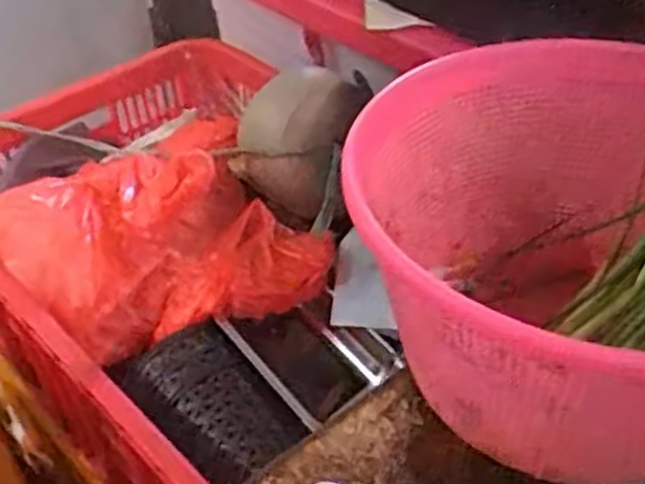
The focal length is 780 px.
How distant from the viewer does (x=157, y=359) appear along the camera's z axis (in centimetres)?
68.5

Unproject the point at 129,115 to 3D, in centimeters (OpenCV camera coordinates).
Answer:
(-25.5, -16.6, 102.2)

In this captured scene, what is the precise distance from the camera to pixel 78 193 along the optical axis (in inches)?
29.96

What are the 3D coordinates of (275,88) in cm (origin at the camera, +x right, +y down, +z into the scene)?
(-5.0, -16.4, 82.9)

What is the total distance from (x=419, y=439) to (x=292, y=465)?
67 millimetres

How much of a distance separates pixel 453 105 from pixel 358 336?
31.0 centimetres

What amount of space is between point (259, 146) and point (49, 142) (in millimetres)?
300

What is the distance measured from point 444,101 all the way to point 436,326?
0.562 ft

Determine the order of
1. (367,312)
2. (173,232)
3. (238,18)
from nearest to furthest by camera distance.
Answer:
(367,312)
(173,232)
(238,18)

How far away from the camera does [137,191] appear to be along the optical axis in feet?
2.357

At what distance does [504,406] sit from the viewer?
335mm

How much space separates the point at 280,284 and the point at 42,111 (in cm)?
46.0

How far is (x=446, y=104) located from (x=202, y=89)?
66.0 cm

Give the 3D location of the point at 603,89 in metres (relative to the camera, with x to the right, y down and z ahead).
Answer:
(0.163, -0.089, 0.458)

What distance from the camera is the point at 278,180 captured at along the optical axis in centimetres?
78.1

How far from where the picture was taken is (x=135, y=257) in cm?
73.4

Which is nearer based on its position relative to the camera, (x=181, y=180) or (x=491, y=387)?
(x=491, y=387)

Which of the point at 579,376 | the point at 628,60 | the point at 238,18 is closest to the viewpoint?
the point at 579,376

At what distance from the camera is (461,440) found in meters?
0.394

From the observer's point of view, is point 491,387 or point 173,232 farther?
point 173,232

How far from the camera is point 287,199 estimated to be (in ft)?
2.592

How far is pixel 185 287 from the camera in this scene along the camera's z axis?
723 mm

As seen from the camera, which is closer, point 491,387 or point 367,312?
point 491,387
